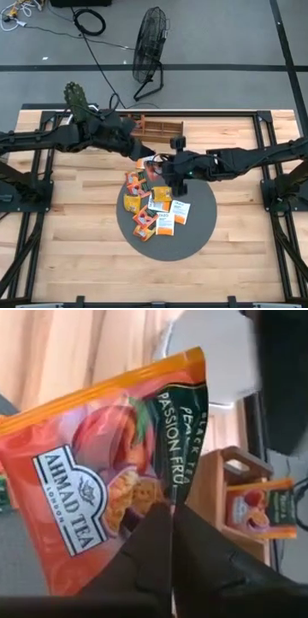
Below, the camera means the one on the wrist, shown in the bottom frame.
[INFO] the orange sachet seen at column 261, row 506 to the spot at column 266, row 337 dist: 287 millimeters
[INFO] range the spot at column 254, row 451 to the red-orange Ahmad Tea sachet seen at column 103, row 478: 409 millimeters
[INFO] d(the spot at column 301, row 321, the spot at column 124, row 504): 94 millimeters
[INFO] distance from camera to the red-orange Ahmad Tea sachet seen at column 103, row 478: 111 millimeters
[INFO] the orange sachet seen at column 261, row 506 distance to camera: 398 millimeters
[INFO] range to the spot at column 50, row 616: 34 millimeters
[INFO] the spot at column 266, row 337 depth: 136 millimeters
